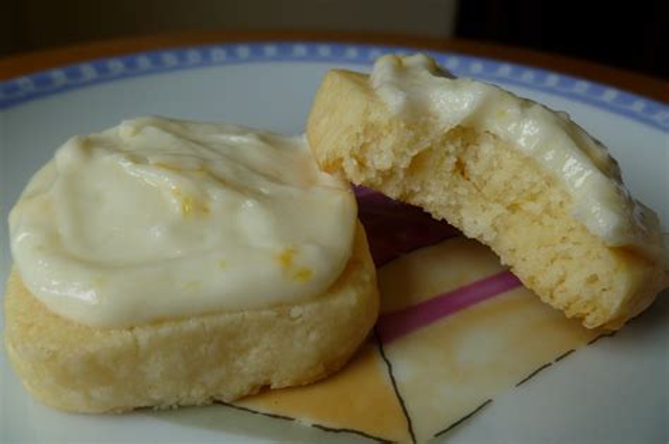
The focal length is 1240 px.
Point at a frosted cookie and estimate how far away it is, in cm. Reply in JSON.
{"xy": [182, 268], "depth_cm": 17.3}
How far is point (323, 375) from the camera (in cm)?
18.4
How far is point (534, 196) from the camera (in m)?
0.192
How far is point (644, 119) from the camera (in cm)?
25.1
